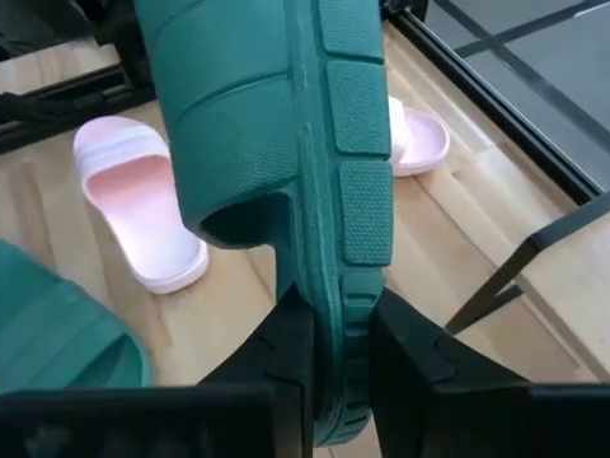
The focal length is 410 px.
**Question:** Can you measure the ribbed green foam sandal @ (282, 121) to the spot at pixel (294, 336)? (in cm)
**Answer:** Between the ribbed green foam sandal @ (282, 121) and the spot at pixel (294, 336), the distance is 4.6 centimetres.

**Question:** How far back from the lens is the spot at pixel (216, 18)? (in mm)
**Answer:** The camera sees the spot at pixel (216, 18) at a depth of 94 millimetres.

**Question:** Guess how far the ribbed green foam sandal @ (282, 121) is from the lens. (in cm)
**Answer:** In camera coordinates, the ribbed green foam sandal @ (282, 121) has a depth of 9.1 centimetres.

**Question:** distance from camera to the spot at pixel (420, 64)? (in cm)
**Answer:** In camera coordinates, the spot at pixel (420, 64) has a depth of 58.4 centimetres.

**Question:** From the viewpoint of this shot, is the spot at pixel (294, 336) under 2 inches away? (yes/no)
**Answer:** no

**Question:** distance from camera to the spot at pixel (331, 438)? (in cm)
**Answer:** The z-distance from the camera to the spot at pixel (331, 438) is 9.8 centimetres.

